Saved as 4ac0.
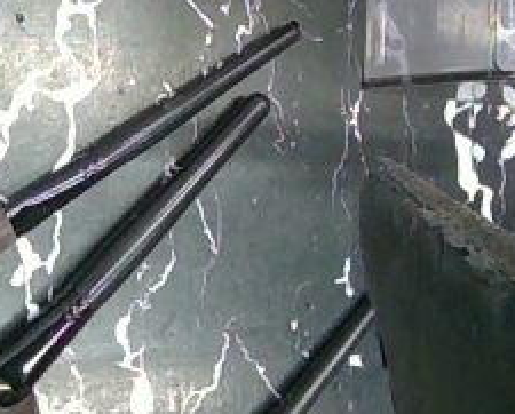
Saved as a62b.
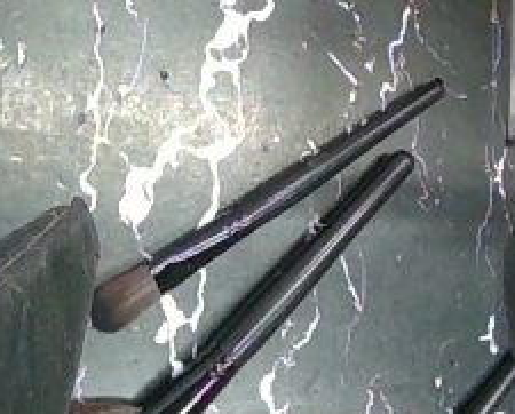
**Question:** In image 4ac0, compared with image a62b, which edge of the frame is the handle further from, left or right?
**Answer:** right

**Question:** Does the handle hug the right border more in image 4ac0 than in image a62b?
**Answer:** no

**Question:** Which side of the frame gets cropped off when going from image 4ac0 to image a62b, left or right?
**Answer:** right

